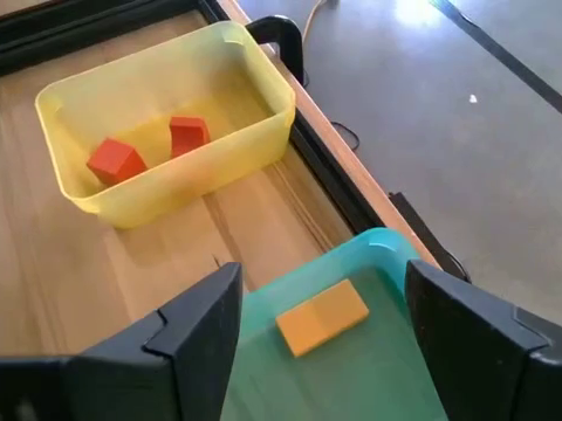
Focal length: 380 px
Would a robot that believes the orange block near (335, 310) is further right than the orange cube near (189, 132) in this view be mistaken?
Answer:
No
If the image is read out row by row starting from the top, is the orange cube near (189, 132) reached before the orange block near (335, 310)?
Answer:
Yes
Which way should a wrist camera swing, right or left, to re-center its view from the orange cube near (189, 132) to the orange block near (335, 310)?
Answer:
Right
Suppose the image is mirrored top-to-bottom; is the orange cube near (189, 132) then positioned higher in it than the orange block near (335, 310)?
Answer:
No
